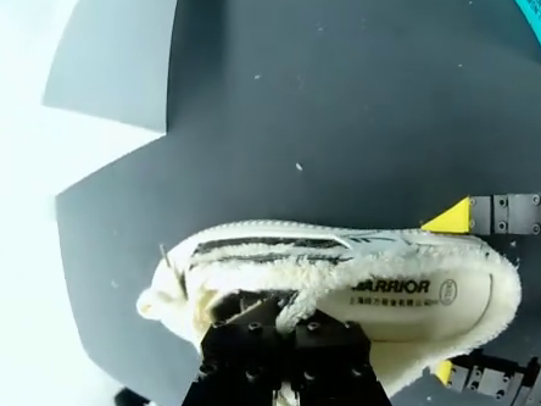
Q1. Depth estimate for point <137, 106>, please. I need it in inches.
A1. 8 in

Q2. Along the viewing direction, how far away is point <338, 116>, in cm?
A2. 18 cm

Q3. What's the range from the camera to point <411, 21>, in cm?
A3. 15 cm

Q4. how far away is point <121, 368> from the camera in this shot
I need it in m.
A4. 0.33 m

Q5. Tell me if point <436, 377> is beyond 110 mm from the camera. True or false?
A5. True

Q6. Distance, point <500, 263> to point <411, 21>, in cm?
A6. 19 cm

